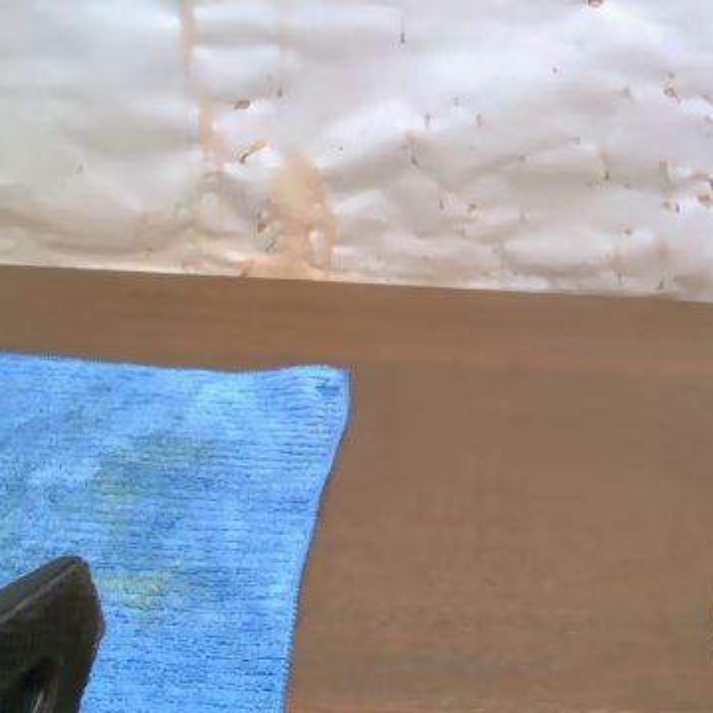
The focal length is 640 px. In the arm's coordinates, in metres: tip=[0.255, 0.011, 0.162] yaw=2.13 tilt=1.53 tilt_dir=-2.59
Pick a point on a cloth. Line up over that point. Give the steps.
Cloth: at (72, 498)
Spot straight below the gripper: below the image
Error right in the image: about -0.178 m
Error up in the image: about 0.188 m
Image right, in the arm's axes = (cos(yaw), sin(yaw)) = (cos(2.13), sin(2.13)) = (-0.531, 0.848)
Image up, in the arm's axes = (-sin(yaw), cos(yaw)) = (-0.848, -0.531)
Move = error right * image right + error up * image up = -0.178 * (-0.531, 0.848) + 0.188 * (-0.848, -0.531) = (-0.065, -0.251) m
New position = tip + move = (0.255, 0.011) + (-0.065, -0.251) = (0.190, -0.240) m
Length of the move = sqrt((-0.065)^2 + (-0.251)^2) = 0.259 m
Lined up to begin with (within 0.02 m)? 0.259 >= 0.02, so no
